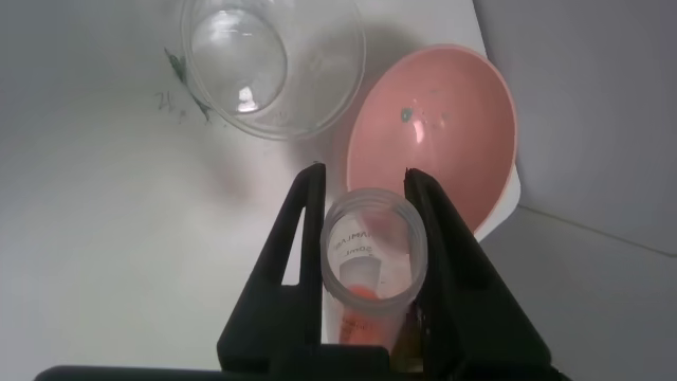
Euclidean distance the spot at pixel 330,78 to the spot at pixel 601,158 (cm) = 25
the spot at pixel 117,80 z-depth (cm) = 21
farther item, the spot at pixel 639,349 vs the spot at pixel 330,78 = spot at pixel 639,349
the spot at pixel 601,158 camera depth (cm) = 30
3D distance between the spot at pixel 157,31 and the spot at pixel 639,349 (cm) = 57
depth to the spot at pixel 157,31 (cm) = 21
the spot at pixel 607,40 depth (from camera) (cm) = 24
